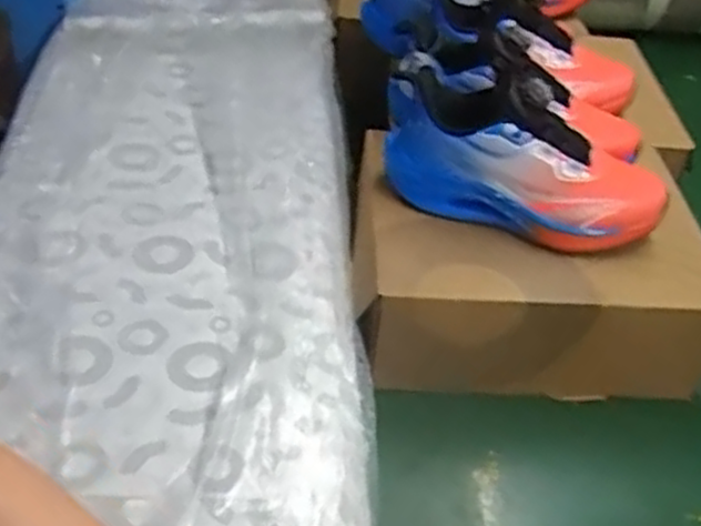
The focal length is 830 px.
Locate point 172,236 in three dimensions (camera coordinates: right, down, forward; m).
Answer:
(-0.151, -0.022, 0.703)

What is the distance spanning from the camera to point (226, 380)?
58.4 centimetres

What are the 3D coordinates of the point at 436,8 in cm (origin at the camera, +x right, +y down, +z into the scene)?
(8.7, -25.8, 83.5)

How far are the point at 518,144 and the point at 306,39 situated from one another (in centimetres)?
36.5

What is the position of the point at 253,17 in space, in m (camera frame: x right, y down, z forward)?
(-0.111, -0.280, 0.946)

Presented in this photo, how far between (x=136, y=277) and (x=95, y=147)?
19.7 cm

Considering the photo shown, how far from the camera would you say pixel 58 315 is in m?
0.628

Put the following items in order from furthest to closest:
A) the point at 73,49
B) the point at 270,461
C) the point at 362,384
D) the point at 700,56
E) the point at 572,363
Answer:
the point at 700,56 → the point at 73,49 → the point at 572,363 → the point at 362,384 → the point at 270,461

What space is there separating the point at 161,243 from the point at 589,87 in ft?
1.424

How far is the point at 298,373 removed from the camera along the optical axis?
609mm

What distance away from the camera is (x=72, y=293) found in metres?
0.645

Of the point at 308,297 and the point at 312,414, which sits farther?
the point at 308,297

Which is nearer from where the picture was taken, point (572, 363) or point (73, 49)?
point (572, 363)

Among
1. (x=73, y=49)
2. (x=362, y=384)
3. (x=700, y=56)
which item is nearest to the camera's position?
(x=362, y=384)

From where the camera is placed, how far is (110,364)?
1.958 feet

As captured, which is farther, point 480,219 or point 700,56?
point 700,56

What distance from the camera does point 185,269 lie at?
67.5 cm

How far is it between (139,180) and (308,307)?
8.73 inches

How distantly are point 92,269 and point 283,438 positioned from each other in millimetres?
222

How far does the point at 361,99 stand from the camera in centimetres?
99.9

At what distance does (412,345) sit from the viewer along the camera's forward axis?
67.3cm

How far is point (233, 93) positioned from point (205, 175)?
0.137 m

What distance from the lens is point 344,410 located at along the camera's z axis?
60.2cm
